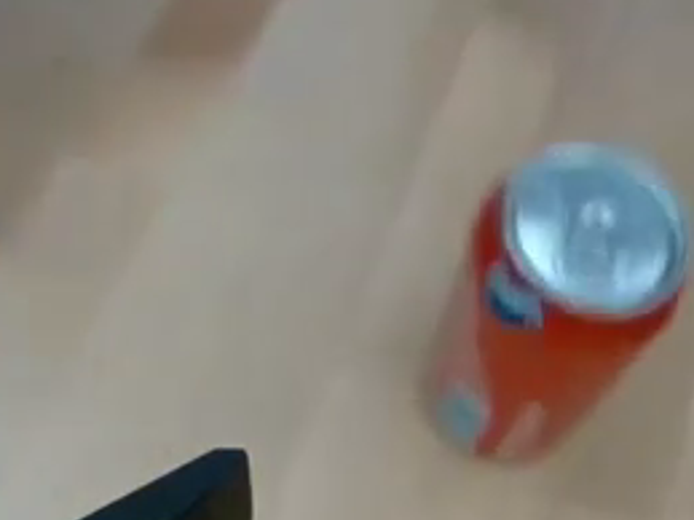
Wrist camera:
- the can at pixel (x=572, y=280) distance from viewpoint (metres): 0.232
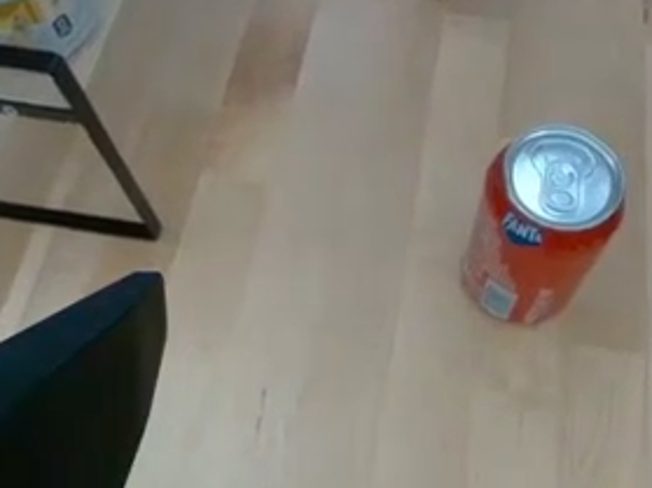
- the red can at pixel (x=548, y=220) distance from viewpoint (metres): 0.334
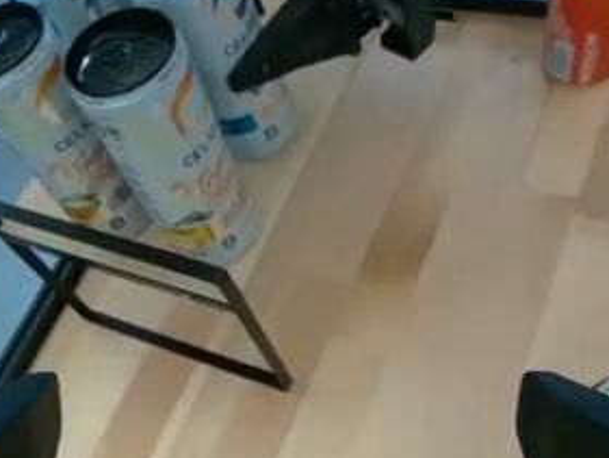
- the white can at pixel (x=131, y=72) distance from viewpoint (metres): 0.310
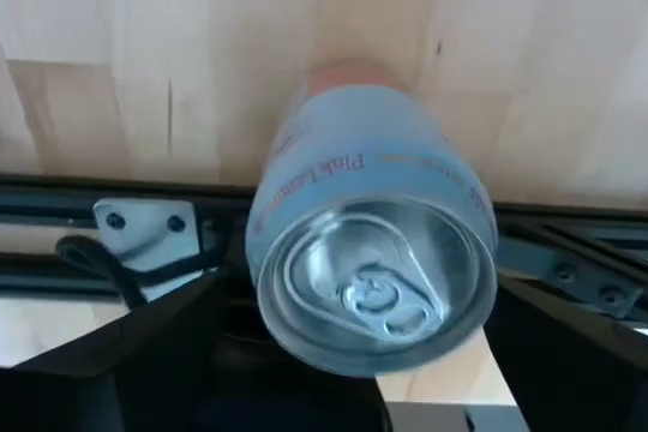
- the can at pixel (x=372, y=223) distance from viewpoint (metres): 0.084
